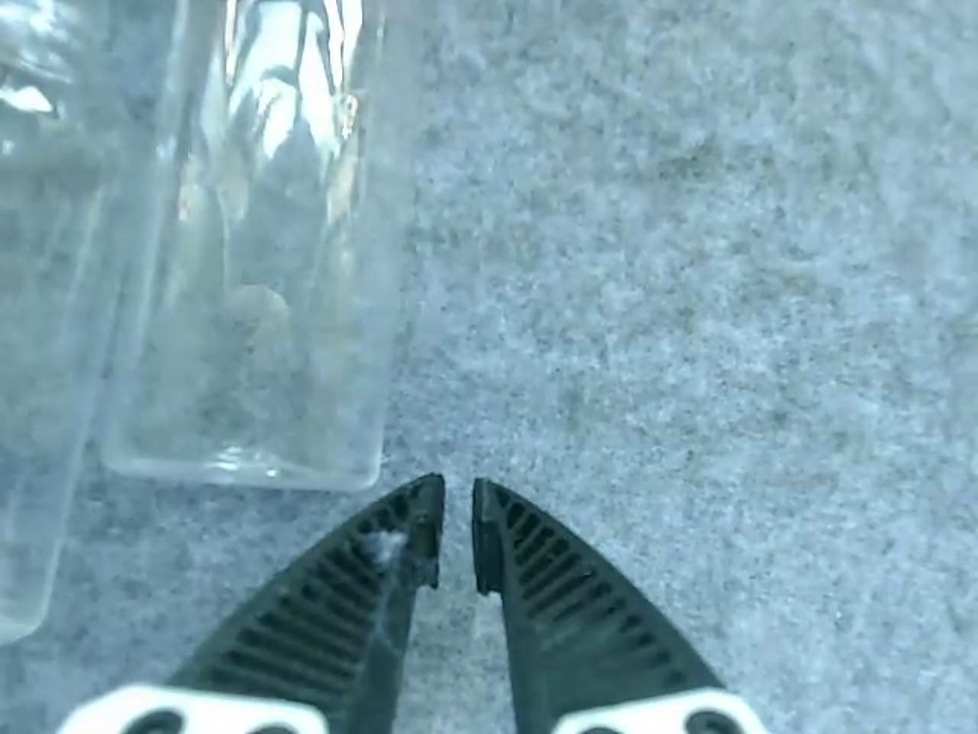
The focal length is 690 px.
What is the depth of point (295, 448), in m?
0.132
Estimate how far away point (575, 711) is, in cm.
7.7
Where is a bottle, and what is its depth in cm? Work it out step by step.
Location: (252, 360)
Opposite edges: (152, 225), (398, 253)
Size in pixels = sqrt((398 - 152)^2 + (253 - 225)^2) = 248 px
Real size ≈ 4.7 cm
Distance from the camera = focal length * real size / size in pixels = 690 * 4.7 / 248 = 13.1 cm
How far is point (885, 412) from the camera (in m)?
0.143
